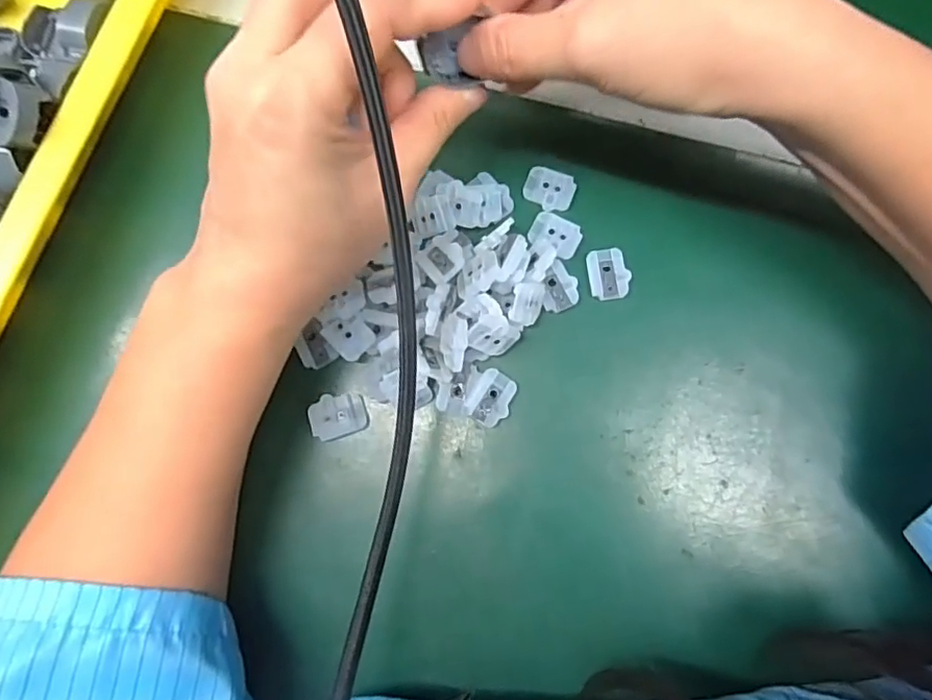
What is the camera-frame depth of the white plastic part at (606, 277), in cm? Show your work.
Edge pixels: (608, 248), (608, 301)
True size across the line of sight ~ 2.2 cm
Size in the image = 301 - 248 = 53 px
Focal length ~ 600 px
Distance from the camera = focal length * true size / size in the image = 600 * 2.2 / 53 = 24.9 cm
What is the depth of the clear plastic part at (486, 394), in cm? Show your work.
Edge pixels: (500, 371), (479, 425)
True size across the line of sight ~ 2.3 cm
Size in the image = sqrt((500 - 479)**2 + (425 - 371)**2) = 58 px
Distance from the camera = focal length * true size / size in the image = 600 * 2.3 / 58 = 23.8 cm
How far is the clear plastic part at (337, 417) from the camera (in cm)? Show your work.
Edge pixels: (307, 417), (369, 417)
True size across the line of sight ~ 2.5 cm
Size in the image = 369 - 307 = 62 px
Distance from the camera = focal length * true size / size in the image = 600 * 2.5 / 62 = 24.2 cm
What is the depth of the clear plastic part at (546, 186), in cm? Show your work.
Edge pixels: (524, 182), (573, 198)
True size across the line of sight ~ 2.2 cm
Size in the image = sqrt((573 - 524)**2 + (198 - 182)**2) = 52 px
Distance from the camera = focal length * true size / size in the image = 600 * 2.2 / 52 = 25.4 cm
